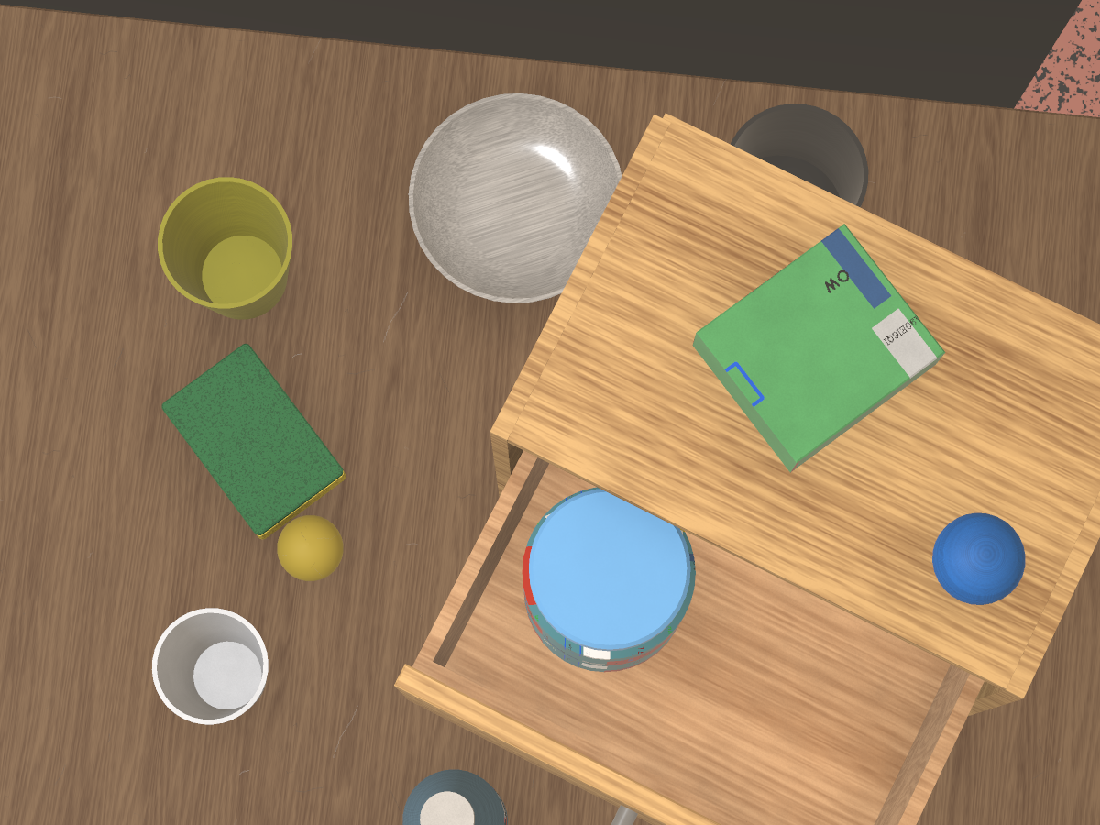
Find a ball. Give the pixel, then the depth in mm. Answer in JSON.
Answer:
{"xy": [310, 547], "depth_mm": 1610}

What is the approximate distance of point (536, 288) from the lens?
1.66 meters

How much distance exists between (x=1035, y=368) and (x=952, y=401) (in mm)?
45

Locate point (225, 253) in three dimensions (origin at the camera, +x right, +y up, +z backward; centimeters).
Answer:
(-21.7, 10.6, -168.2)

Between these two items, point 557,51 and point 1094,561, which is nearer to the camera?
point 1094,561

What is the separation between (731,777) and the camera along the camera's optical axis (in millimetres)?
1348

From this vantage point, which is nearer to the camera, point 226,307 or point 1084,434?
point 1084,434

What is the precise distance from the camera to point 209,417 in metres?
1.64

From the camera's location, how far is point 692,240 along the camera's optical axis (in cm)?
126.3

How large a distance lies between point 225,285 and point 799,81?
0.92m

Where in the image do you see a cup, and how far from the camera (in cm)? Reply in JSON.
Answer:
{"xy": [210, 665], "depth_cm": 163.5}

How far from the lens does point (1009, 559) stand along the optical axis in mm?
1194

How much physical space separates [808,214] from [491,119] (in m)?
0.46

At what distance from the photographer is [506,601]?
53.70 inches

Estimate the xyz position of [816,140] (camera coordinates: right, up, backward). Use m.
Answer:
(0.174, 0.177, -1.642)

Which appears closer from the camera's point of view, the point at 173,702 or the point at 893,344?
the point at 893,344

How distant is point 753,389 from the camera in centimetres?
121.6

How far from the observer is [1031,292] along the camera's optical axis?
1258 mm

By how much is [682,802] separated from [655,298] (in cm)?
25.1
